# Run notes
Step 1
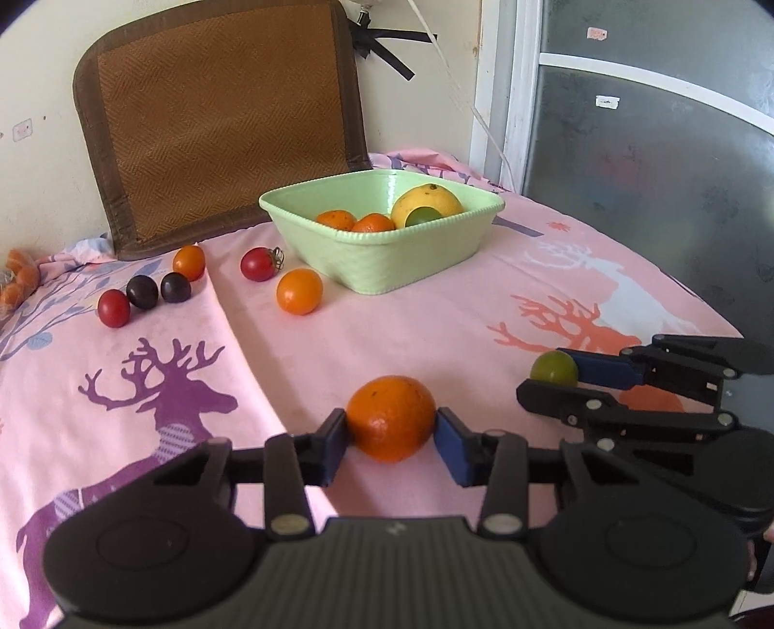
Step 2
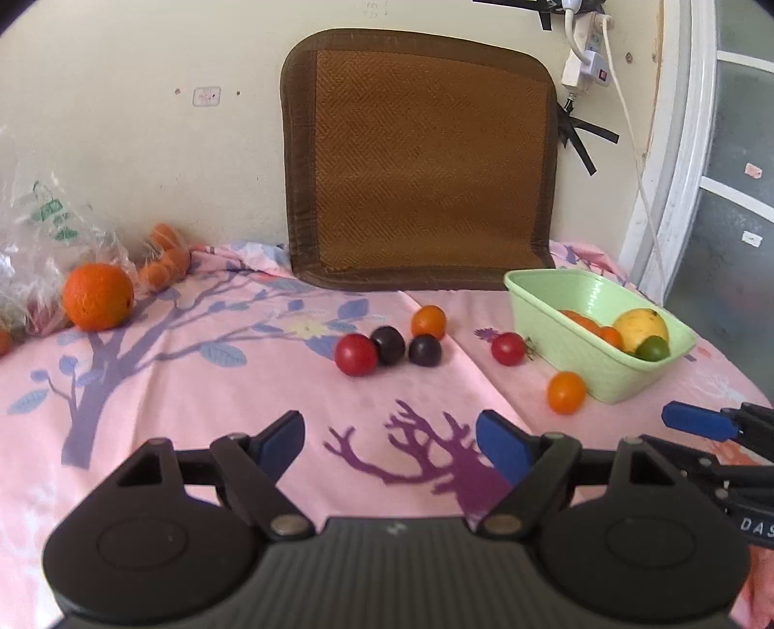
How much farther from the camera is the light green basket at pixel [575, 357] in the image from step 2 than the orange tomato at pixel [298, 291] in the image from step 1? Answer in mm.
38
